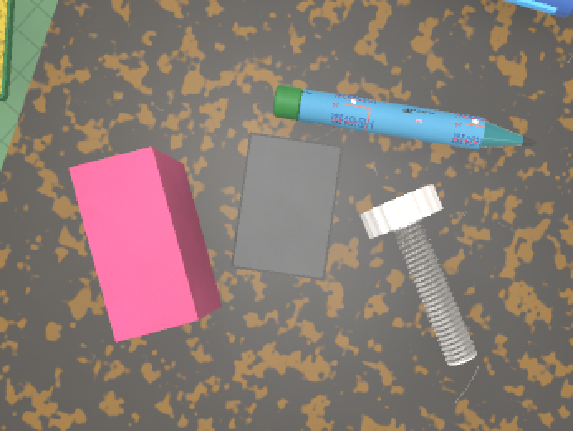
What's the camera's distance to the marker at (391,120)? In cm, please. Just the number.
28.2
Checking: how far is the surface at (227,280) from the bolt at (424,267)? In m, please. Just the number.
0.102
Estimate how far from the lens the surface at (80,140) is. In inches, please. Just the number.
12.2
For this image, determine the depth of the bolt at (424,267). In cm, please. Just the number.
26.6
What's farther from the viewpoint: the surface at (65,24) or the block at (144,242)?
surface at (65,24)
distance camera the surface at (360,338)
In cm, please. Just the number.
29.3
